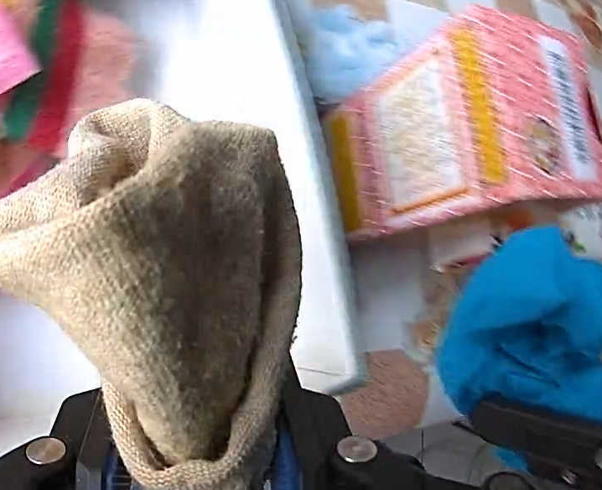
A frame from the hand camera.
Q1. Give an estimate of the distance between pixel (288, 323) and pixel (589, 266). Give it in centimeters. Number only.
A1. 10.4

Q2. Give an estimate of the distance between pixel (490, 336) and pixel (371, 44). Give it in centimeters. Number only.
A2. 21.7

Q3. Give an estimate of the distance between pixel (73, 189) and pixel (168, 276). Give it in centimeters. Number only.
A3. 2.0

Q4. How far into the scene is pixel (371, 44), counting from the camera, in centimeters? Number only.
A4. 29.4

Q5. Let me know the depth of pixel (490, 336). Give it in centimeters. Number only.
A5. 13.1

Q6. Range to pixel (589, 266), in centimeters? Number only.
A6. 14.0

